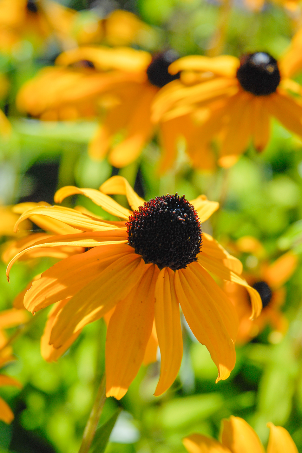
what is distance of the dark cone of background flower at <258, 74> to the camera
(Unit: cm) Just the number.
20.1
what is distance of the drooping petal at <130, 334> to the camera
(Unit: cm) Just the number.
12.5
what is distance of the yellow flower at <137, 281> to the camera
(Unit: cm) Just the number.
13.3
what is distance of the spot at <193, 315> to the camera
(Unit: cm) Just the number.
13.1
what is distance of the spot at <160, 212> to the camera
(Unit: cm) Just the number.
14.3
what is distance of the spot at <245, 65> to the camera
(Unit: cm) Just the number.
20.5
